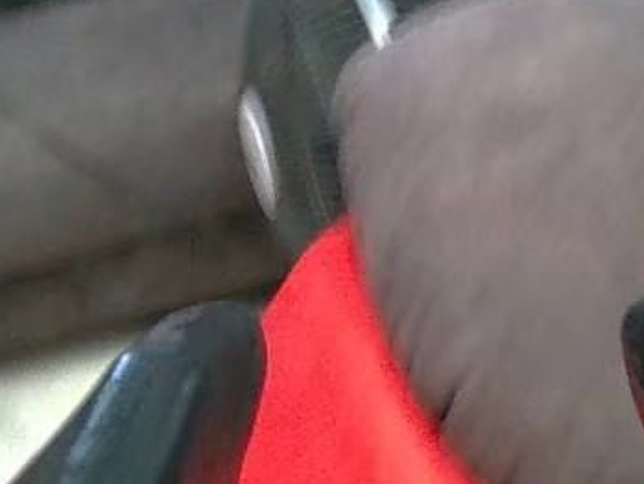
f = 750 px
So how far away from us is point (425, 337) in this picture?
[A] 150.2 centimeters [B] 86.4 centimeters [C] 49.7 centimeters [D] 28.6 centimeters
D

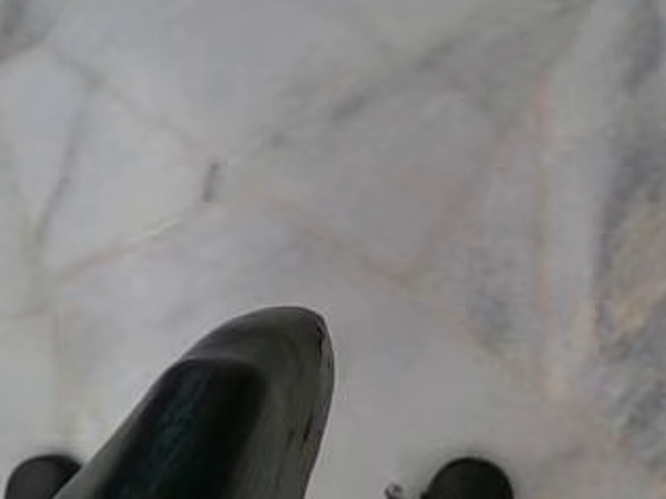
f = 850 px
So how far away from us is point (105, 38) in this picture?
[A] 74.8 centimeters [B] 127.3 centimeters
A

